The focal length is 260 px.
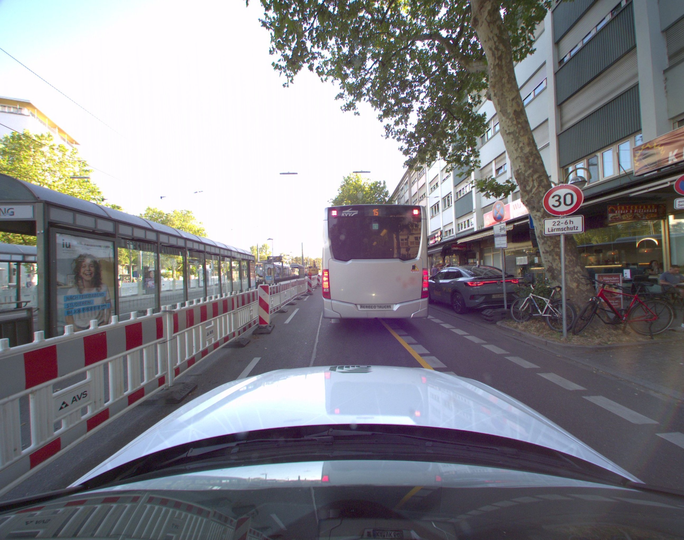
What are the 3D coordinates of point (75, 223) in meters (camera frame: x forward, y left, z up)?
(4.62, 4.89, 0.80)

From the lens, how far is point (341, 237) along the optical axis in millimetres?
5996

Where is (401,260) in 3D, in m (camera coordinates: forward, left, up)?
(5.94, -1.27, 0.18)

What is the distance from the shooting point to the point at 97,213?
5214 mm

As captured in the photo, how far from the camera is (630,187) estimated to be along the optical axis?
7.16 m

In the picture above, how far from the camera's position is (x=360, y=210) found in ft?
19.7

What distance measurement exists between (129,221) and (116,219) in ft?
1.27

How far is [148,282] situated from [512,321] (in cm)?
750

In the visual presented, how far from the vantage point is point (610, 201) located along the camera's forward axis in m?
7.99

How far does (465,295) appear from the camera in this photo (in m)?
8.15

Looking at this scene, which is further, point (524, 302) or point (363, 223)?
point (524, 302)

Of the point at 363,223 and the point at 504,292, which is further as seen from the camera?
the point at 504,292

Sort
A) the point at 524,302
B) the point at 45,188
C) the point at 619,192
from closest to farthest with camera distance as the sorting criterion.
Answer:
the point at 45,188, the point at 524,302, the point at 619,192

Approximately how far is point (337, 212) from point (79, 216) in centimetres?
489

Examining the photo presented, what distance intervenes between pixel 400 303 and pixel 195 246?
24.1ft

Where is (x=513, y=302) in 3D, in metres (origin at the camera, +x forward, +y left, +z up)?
(6.68, -4.36, -0.87)

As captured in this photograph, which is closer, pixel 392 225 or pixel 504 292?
pixel 392 225

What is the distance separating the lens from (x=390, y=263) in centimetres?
596

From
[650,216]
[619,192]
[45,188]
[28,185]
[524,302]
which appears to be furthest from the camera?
[650,216]

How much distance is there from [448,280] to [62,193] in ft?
33.7

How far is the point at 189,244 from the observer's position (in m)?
8.57

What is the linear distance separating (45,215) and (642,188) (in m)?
13.2

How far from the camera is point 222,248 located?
11.3 m
